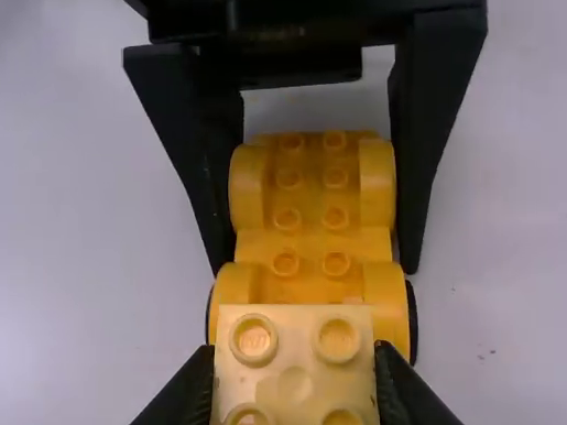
Need to know how much deeper pixel column 325, row 280 is than pixel column 331, row 394. [inches] Answer in a sentence.

The depth gap between pixel column 331, row 394 and the farther pixel column 325, row 280 is 1.8in.

How far is it from pixel column 525, row 104 over to pixel column 302, row 165, in inches? Answer in a sentence.

The actual distance between pixel column 525, row 104 and pixel column 302, row 165 is close to 4.3in.

In this picture, how far from the camera is pixel column 117, row 18, in inches? Answer in a sentence.

The estimated depth of pixel column 117, row 18 from the camera is 10.2in.

For this image, determine the depth of pixel column 302, row 165. [inches] Answer in a sentence.

The camera is separated from pixel column 302, row 165 by 6.0in.

Tell me how far into the scene pixel column 525, row 104 sits, measured from the camera. [inches] Answer in a sentence.

Pixel column 525, row 104 lies at roughly 7.3in from the camera.

How much distance separates the camera from pixel column 128, row 367, in inches? Answer in a sentence.

The distance from the camera to pixel column 128, row 367 is 5.8in.

